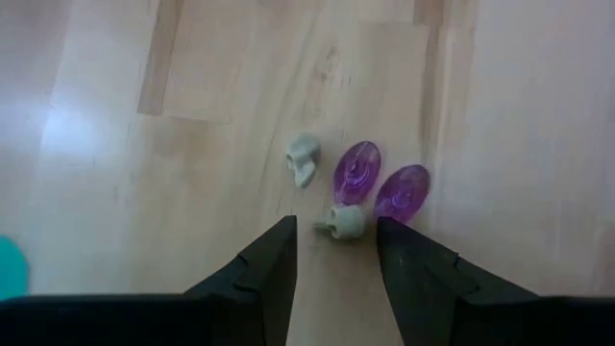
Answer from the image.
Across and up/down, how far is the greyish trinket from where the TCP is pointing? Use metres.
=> Right 0.003 meters; up 0.004 meters.
